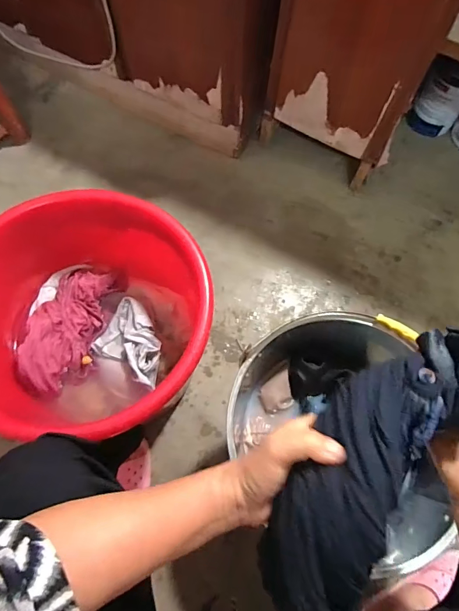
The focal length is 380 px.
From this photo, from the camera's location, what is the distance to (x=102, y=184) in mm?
1012

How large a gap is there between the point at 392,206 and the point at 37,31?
1.019m

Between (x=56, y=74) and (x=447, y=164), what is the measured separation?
1.158m

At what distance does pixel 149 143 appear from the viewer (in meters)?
1.032

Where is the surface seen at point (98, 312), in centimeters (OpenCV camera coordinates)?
(-22.8, 1.2, 66.9)

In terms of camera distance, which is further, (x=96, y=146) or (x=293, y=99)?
(x=96, y=146)

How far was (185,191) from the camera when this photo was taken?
98.0cm

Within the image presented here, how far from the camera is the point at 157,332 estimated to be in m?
0.689

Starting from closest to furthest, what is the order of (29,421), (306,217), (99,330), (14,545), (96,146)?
1. (14,545)
2. (29,421)
3. (99,330)
4. (306,217)
5. (96,146)

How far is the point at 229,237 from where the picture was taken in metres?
0.937

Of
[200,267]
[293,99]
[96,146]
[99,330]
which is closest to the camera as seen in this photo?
[200,267]

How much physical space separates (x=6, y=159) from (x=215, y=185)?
1.866 feet

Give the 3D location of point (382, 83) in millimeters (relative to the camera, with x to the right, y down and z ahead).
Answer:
(280, -405, 700)

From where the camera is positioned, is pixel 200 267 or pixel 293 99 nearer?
pixel 200 267

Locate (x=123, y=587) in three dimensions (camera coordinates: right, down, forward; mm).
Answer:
(-82, 218, 297)

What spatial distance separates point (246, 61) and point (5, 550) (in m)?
0.874

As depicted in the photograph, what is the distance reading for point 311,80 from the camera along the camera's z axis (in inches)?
30.31

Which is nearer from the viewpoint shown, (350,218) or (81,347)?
(81,347)

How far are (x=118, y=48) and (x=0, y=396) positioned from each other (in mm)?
789

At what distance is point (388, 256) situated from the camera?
3.054 ft

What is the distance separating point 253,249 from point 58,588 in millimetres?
763

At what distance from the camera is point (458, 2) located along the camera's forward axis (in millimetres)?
561

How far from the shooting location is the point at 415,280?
35.67 inches
